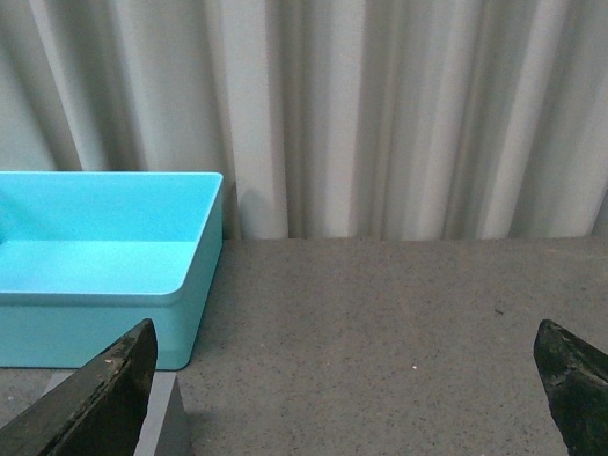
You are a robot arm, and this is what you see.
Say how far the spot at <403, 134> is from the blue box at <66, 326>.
445 millimeters
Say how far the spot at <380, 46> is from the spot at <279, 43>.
119 millimeters
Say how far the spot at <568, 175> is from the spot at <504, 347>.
284 millimeters
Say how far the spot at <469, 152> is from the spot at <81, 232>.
530 millimeters
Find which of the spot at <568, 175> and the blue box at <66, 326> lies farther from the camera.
The spot at <568, 175>
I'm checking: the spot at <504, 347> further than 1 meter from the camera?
No
